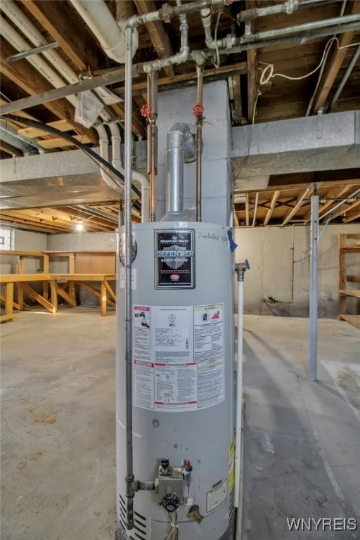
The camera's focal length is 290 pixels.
Planning a pinch grasp: is the metal flue pipe at (176, 169) narrower than the 0.1 m finger gap? Answer yes or no.

Yes

How long is the small drain pipe at (240, 385) in actual size? Give it in m.

1.33 m

Quick one: is the small drain pipe at (240, 385) under 0.03 m wide? Answer yes or no.

Yes

